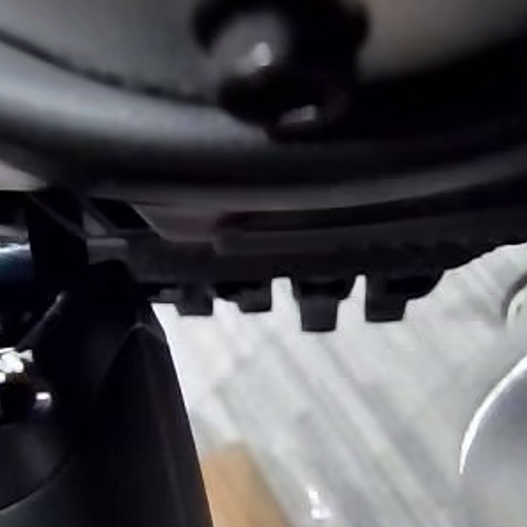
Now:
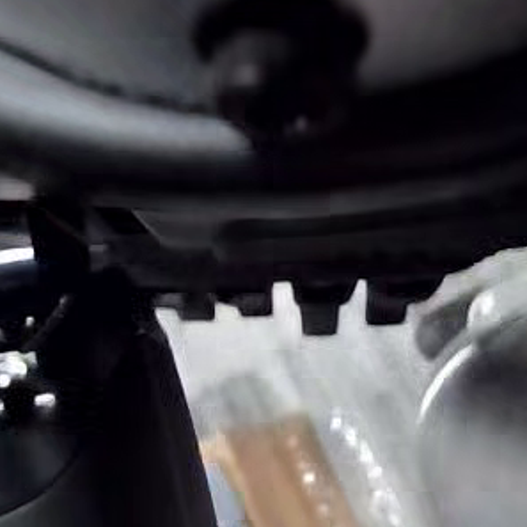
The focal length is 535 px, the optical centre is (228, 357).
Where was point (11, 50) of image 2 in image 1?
on the gripper
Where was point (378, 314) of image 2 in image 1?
on the gripper
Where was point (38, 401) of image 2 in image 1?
on the gripper
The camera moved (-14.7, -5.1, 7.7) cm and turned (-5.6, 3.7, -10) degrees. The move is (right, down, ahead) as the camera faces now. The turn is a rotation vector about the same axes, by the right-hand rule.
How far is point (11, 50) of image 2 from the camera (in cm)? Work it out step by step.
Match in image 1: it moves with the camera, so can't triangulate
Estimated depth ≈ 4.9 cm
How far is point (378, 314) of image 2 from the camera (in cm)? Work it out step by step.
Match in image 1: it moves with the camera, so can't triangulate
Estimated depth ≈ 11.2 cm
